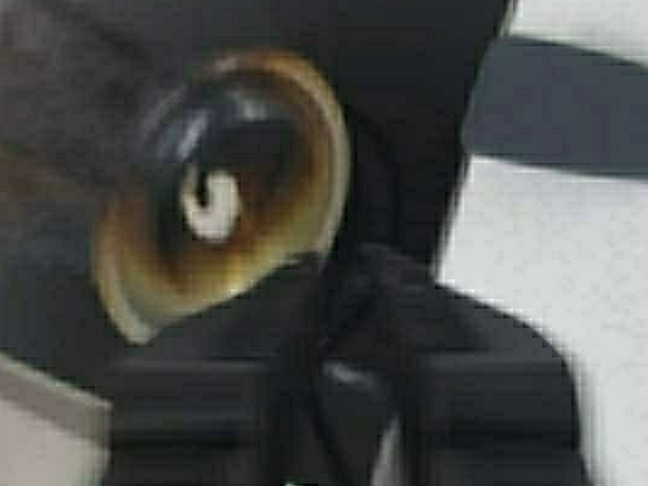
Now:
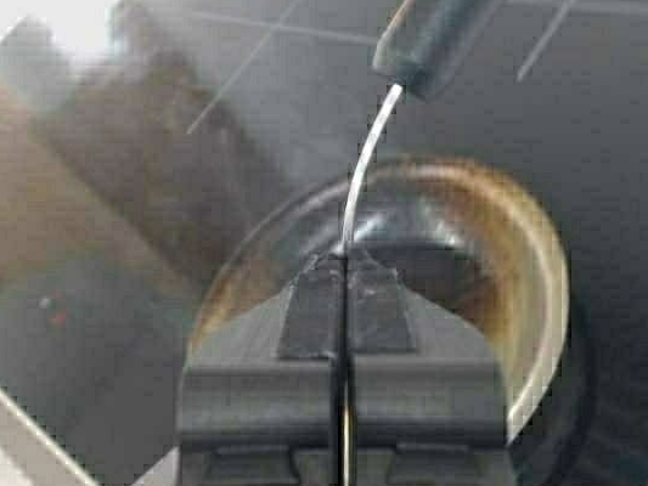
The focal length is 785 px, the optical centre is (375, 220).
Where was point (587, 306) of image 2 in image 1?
[384, 135]
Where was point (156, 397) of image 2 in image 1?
[100, 302]
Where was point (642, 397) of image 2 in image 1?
[430, 191]
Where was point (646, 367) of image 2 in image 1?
[429, 168]
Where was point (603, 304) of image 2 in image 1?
[394, 130]
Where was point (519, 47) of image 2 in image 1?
out of view
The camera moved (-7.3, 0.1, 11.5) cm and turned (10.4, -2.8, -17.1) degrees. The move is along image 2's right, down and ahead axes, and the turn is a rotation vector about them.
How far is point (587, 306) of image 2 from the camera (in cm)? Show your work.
In image 1: (384, 135)
Lens distortion: small
With the camera's turn undone = (384, 135) rotated by (-10.4, 2.8, 17.1) degrees = (425, 288)
Disparity in x = 425 - 587 = -162 px
Pixels from centre = 425 - 375 = 50 px
Depth = (focal length × move right - pixels from centre × move ahead) / disparity = (785 × (-7.3) - 50 × 11.5) / (-162) = (-5730.5 - 575) / (-162) = -6305.5 / (-162) = 38.9 cm
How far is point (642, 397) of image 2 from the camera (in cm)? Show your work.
In image 1: (430, 191)
Lens distortion: small
With the camera's turn undone = (430, 191) rotated by (-10.4, 2.8, 17.1) degrees = (454, 356)
Disparity in x = 454 - 642 = -188 px
Pixels from centre = 454 - 375 = 79 px
Depth = (focal length × move right - pixels from centre × move ahead) / disparity = (785 × (-7.3) - 79 × 11.5) / (-188) = (-5730.5 - 908.5) / (-188) = -6639 / (-188) = 35.3 cm
